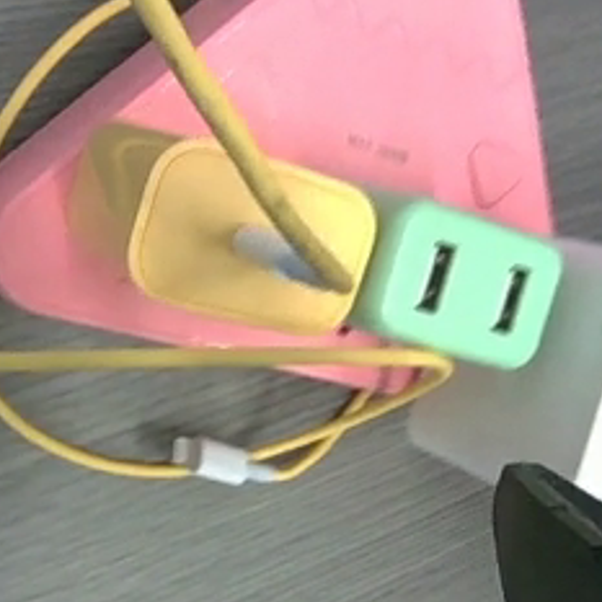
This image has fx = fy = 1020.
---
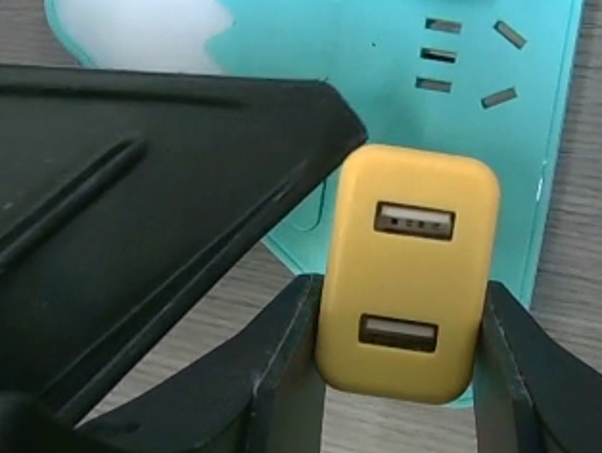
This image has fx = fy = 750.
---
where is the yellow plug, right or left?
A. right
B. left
A. right
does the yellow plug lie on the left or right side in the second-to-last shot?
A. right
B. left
B. left
